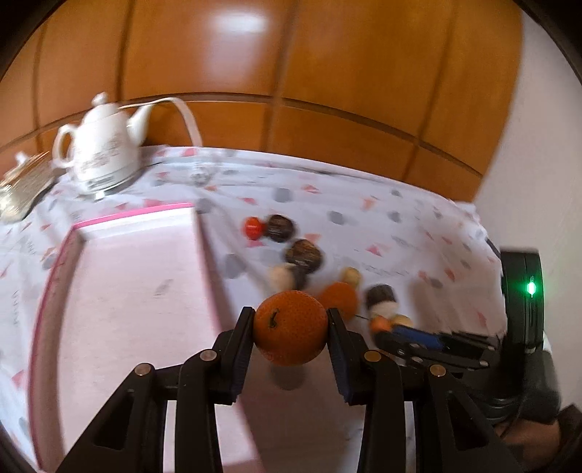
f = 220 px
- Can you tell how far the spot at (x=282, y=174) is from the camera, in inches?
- approx. 17.2 in
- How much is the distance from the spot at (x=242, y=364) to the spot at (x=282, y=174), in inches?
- approx. 16.2 in
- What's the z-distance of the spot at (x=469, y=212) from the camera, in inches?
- approx. 20.3 in
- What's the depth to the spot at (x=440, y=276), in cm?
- approx. 31.2 cm
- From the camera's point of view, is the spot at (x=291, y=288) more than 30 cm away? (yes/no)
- no
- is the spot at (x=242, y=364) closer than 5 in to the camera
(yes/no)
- yes
